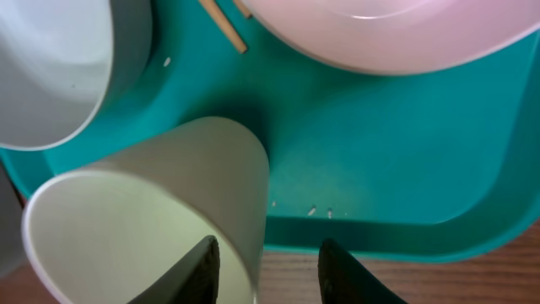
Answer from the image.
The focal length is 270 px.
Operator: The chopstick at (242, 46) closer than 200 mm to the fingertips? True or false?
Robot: true
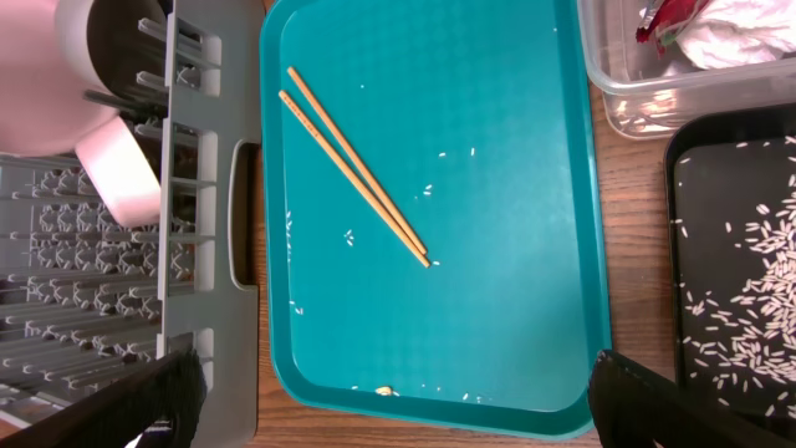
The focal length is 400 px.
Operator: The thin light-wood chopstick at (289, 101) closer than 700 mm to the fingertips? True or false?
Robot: true
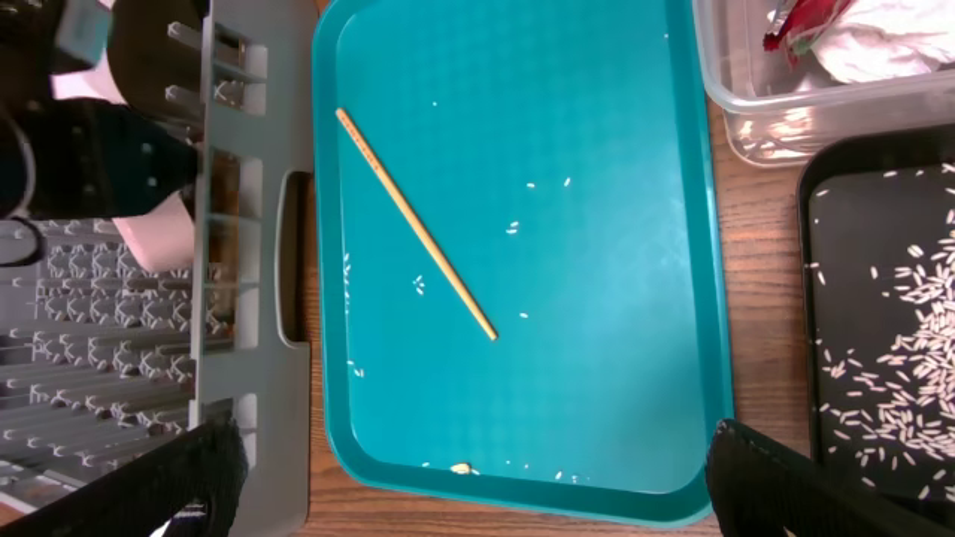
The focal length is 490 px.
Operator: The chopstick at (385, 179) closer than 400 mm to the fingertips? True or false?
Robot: true
